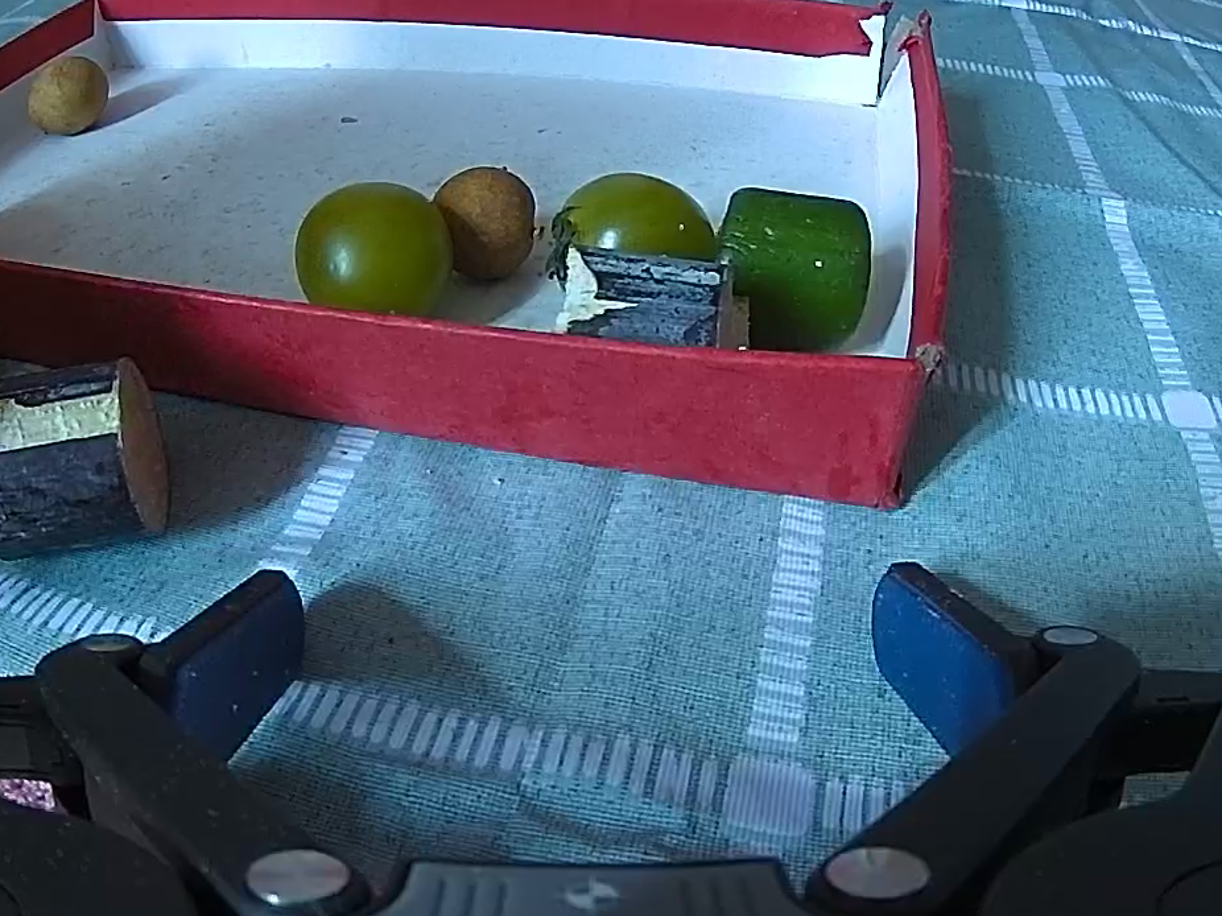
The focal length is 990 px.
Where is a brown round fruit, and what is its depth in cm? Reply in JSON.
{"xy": [484, 221], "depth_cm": 22.3}
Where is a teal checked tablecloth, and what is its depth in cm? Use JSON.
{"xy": [1194, 291], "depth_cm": 23.9}
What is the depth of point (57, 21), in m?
0.335
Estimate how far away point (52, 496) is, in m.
0.150
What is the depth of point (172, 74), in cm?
35.4
